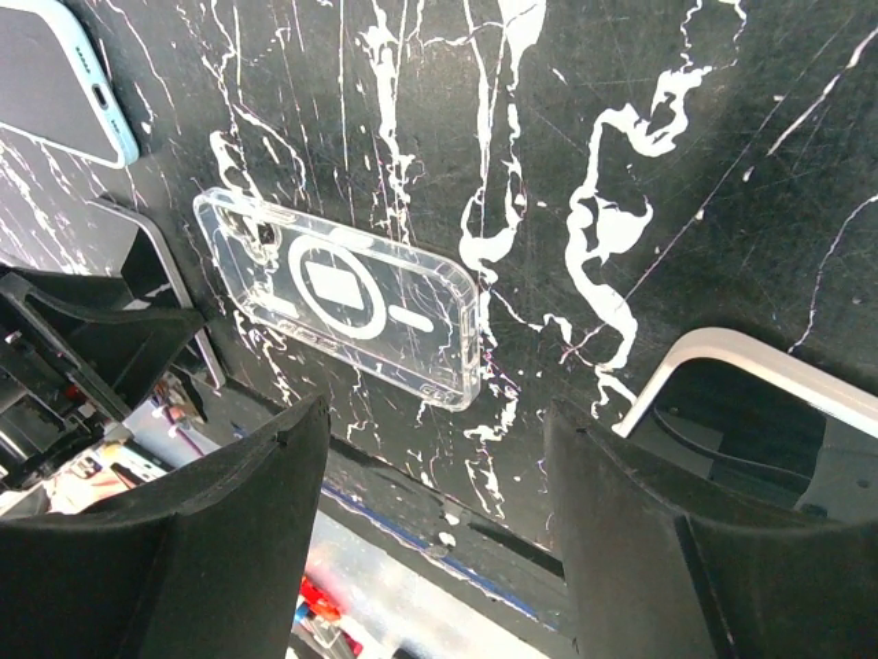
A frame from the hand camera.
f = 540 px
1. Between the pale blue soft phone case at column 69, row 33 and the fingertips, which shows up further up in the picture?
the pale blue soft phone case at column 69, row 33
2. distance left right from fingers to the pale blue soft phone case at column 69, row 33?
left 16.1 cm
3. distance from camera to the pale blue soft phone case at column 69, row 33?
23.2 cm
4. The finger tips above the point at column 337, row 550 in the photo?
yes
